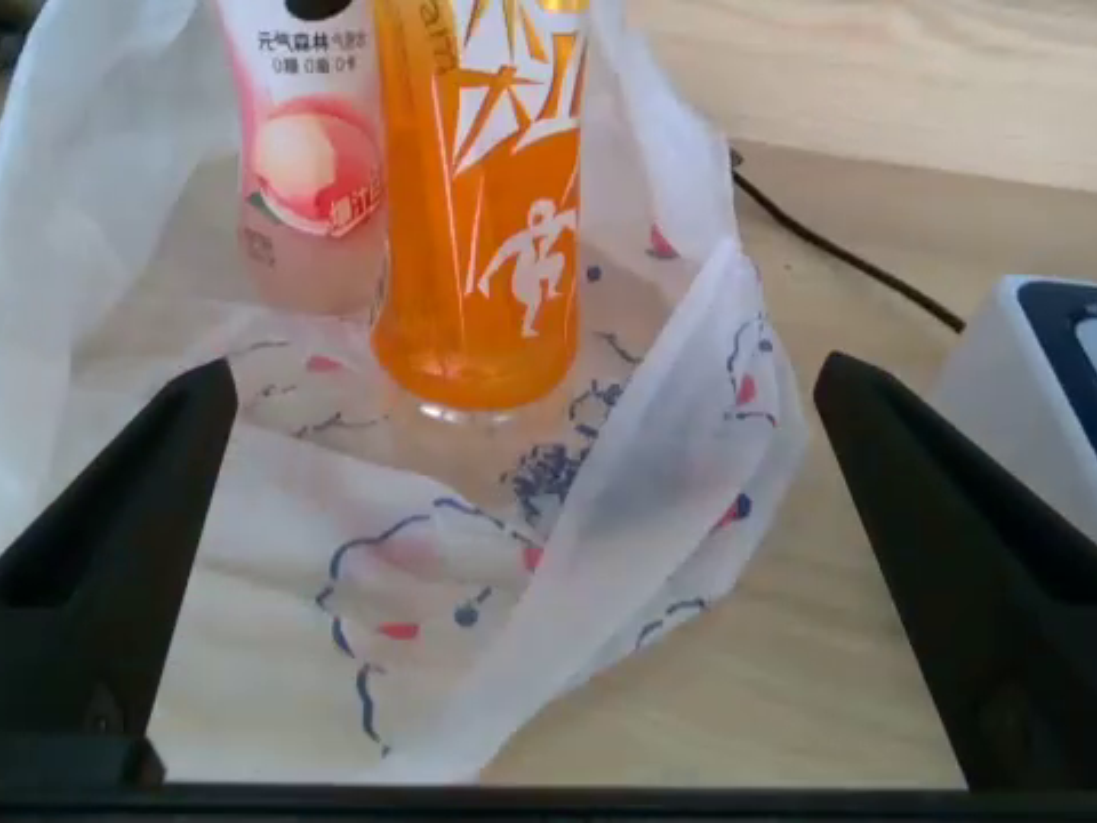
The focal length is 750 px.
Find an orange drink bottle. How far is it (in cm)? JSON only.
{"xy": [483, 58], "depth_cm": 17.1}
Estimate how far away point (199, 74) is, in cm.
30.7
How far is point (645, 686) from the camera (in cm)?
18.7
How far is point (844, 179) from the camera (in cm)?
44.8
